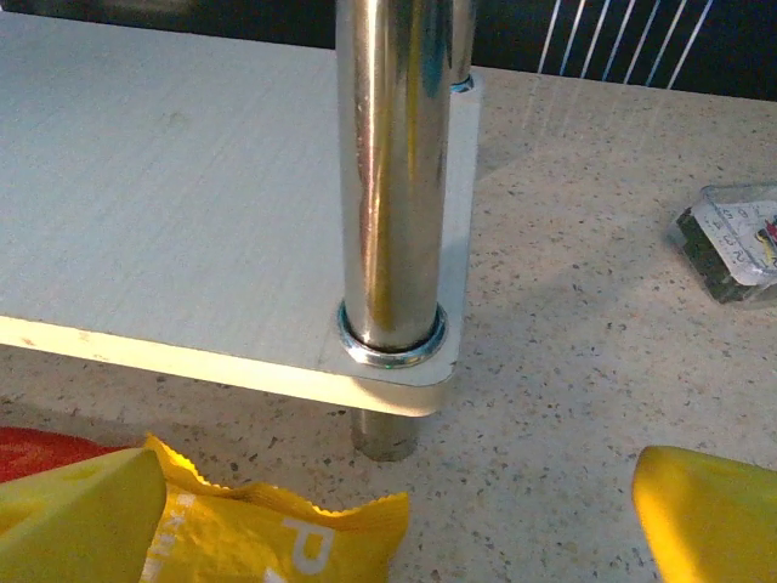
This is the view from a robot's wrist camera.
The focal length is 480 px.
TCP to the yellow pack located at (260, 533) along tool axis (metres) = 0.020
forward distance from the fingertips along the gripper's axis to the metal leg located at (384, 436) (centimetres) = 5.5
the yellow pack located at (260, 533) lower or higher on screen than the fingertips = lower
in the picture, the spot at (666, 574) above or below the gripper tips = below
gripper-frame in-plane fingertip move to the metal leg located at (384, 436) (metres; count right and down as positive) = [-0.004, 0.042]
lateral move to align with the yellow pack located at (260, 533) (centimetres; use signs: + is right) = -3.8
